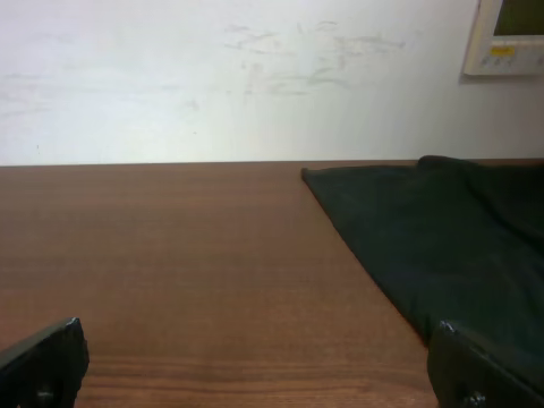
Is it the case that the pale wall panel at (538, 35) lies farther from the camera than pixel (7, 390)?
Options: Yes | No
Yes
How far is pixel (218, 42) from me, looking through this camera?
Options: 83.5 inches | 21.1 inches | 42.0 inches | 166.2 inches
21.1 inches
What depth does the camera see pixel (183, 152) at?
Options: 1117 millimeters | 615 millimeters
615 millimeters
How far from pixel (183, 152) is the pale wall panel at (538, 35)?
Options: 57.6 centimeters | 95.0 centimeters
57.6 centimeters
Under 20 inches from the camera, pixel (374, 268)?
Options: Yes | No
Yes
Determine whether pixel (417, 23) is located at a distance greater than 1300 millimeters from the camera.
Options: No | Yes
No
